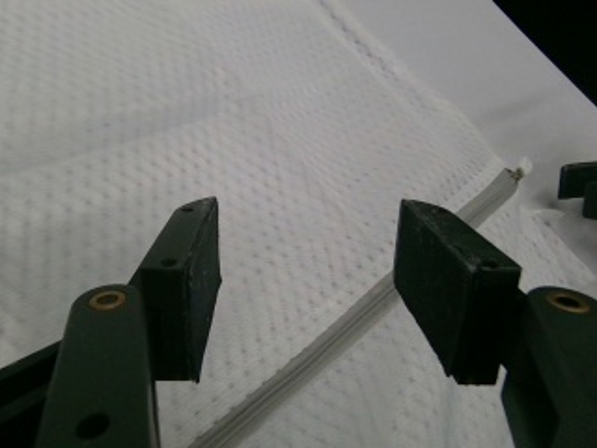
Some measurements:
Which of these is closer to the viewer: the point at x=467, y=58 or the grey zipper near x=359, y=312? -> Comparing the point at x=467, y=58 with the grey zipper near x=359, y=312, the nearer to the camera is the grey zipper near x=359, y=312.
The point at x=247, y=51 and the point at x=142, y=86: which of them is farther from the lens? -> Given the point at x=247, y=51 and the point at x=142, y=86, the farther one from the lens is the point at x=247, y=51.
Is the camera more than 440 millimeters away from the point at x=114, y=64? -> no
I'm checking: the point at x=331, y=333 further than 72 millimeters from the camera? -> yes
How far away does the point at x=92, y=189 sit from the point where this was shot? -> The range from the camera to the point at x=92, y=189 is 156 millimeters.
does the point at x=219, y=383 sit further than 90 millimeters away from the lens -> yes
